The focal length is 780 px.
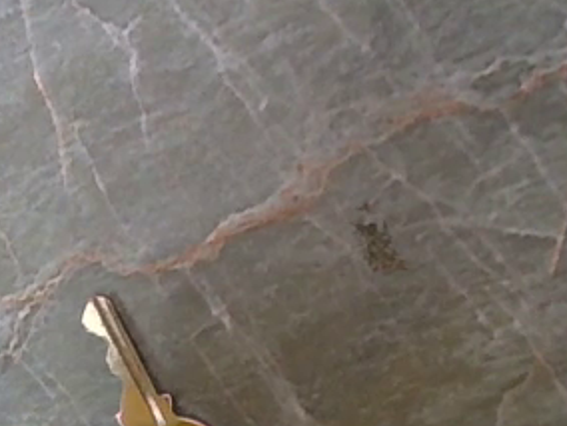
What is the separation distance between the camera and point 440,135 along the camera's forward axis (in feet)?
0.269

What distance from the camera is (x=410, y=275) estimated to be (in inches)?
3.36

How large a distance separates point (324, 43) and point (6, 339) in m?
0.056

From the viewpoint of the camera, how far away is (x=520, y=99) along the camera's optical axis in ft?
0.261

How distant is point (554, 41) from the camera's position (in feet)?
0.255

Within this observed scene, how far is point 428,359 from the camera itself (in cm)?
8.7

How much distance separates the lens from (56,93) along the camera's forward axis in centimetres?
9.1

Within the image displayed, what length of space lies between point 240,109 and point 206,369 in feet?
0.103

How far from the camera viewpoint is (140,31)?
0.087 metres

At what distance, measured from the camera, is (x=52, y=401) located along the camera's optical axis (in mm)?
100

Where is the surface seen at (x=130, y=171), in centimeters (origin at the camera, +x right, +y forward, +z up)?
(-1.8, 9.1, 0.5)

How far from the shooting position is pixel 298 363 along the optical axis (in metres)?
0.091

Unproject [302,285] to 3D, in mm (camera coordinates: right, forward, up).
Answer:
(2, 89, -8)

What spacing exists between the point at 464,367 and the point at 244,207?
0.030 m

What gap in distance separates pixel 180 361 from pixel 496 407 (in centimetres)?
3.6

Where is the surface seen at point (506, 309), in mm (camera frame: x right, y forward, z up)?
(23, 84, -10)
